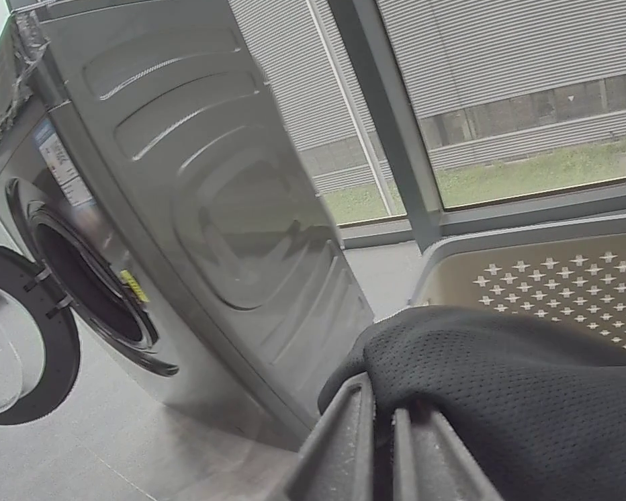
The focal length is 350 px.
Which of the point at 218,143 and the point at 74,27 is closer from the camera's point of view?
the point at 74,27

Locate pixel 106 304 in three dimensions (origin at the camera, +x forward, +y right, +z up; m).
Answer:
(0.754, -0.468, -0.132)

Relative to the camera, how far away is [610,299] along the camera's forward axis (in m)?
0.389

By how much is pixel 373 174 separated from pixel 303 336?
647 millimetres

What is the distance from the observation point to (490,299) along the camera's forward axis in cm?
48.4

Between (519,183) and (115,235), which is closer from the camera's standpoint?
(115,235)

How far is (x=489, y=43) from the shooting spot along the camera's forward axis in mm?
715

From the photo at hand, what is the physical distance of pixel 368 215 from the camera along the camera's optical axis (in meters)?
1.229

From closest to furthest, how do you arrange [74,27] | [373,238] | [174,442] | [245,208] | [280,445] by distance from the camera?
[74,27], [245,208], [280,445], [174,442], [373,238]

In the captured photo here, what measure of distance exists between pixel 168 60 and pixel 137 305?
360 millimetres

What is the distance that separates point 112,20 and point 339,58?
678 millimetres

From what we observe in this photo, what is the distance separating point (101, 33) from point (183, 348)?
17.49 inches

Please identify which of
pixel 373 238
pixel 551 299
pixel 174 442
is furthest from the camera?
pixel 373 238

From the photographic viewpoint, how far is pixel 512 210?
916mm

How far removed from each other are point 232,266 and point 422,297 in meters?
0.276

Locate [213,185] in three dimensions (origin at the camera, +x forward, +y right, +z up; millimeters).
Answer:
(505, -147, 92)

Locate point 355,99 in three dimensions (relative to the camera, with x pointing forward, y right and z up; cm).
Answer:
(95.9, 11.8, 44.3)

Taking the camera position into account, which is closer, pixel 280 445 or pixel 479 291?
pixel 479 291

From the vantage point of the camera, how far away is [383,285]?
1.021 m

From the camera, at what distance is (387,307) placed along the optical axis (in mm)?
939

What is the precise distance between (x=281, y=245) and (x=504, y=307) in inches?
15.14

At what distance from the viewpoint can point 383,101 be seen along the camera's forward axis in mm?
783

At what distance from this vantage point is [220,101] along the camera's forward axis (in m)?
0.519
